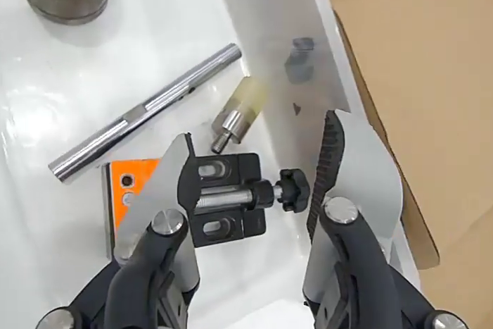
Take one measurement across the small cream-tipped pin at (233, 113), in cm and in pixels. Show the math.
Physical size ~ 2.4 cm
Edges: (223, 107), (251, 125)
Size in pixels = sqrt((251 - 223)**2 + (125 - 107)**2) = 33 px
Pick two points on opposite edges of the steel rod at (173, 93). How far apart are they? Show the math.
Physical size ~ 14.7 cm
Edges: (54, 174), (240, 49)
Size in pixels = sqrt((240 - 54)**2 + (174 - 49)**2) = 224 px
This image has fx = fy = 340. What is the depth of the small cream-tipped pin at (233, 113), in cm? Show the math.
Depth = focal length * physical size / size in pixels = 340 * 2.4 / 33 = 24.7 cm
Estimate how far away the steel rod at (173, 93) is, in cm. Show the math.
Depth = focal length * physical size / size in pixels = 340 * 14.7 / 224 = 22.3 cm
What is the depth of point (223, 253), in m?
0.245
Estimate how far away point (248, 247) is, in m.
0.253
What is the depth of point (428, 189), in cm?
26.2
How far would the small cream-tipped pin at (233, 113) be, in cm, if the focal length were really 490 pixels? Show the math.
Depth = focal length * physical size / size in pixels = 490 * 2.4 / 33 = 35.6 cm
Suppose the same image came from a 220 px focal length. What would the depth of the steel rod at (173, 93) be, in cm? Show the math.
Depth = focal length * physical size / size in pixels = 220 * 14.7 / 224 = 14.4 cm
